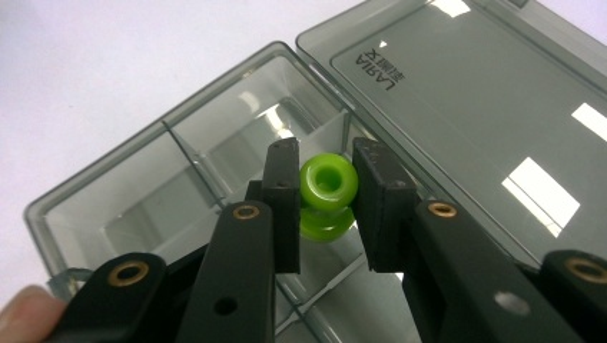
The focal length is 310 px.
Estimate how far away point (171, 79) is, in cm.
19.1
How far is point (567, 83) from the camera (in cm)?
17.1
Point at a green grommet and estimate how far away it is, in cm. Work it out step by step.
Pixel: (327, 175)
Edges: (328, 153), (328, 210)
Size in pixels = 210 - 153 = 57 px
Physical size ~ 1.8 cm
Distance from the camera = focal length * physical size / size in pixels = 310 * 1.8 / 57 = 9.8 cm
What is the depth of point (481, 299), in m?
0.047
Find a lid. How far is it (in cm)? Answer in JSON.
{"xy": [477, 93], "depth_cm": 17.3}
